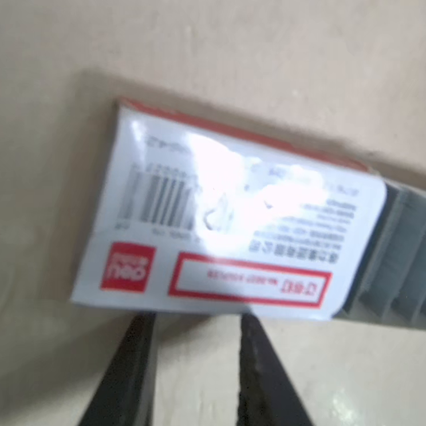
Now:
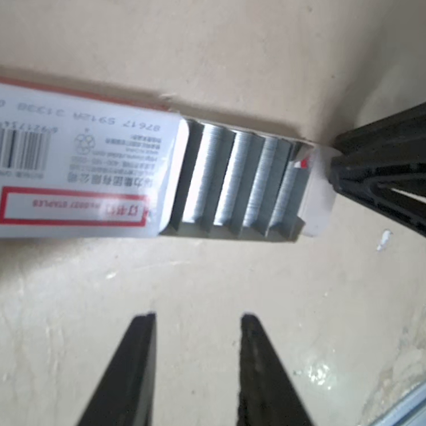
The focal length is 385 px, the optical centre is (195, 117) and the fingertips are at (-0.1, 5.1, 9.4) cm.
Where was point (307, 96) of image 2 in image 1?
out of view
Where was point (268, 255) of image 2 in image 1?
out of view
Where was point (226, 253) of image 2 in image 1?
[392, 339]
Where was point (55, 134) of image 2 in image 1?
[245, 193]
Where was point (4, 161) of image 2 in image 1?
[185, 222]
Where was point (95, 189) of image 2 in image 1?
[276, 262]
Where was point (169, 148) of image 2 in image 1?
[362, 218]
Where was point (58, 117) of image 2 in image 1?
[252, 172]
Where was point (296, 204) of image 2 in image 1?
out of view
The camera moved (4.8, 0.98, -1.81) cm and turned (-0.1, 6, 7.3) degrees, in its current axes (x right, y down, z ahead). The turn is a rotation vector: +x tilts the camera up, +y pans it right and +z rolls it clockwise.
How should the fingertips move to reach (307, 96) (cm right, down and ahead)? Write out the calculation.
Same point in image 1: out of view, so can't triangulate
Estimated depth: about 15.8 cm
Right of the camera = (x - centre x) * depth / focal length = (307 - 195) * 15.8 / 385 = 4.6 cm
Down from the camera = (y - centre y) * depth / focal length = (96 - 117) * 15.8 / 385 = -0.9 cm
From the fingertips = (right, down, depth) - fingertips = (4.6, -0.9, 15.8) - (-0.1, 5.1, 9.4) = (4.7, -6.0, 6.4) cm
Would the fingertips close on that exact spot? no
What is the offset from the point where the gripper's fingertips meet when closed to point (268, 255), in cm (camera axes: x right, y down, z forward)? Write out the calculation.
Same point in image 1: out of view, so can't triangulate
Estimated depth: about 16.4 cm
Right of the camera: about 3.1 cm
Down from the camera: about 5.5 cm
From the fingertips = (right, down, depth) - fingertips = (3.1, 5.5, 16.4) - (-0.1, 5.1, 9.4) = (3.2, 0.4, 7.0) cm
Would the fingertips close on that exact spot? no
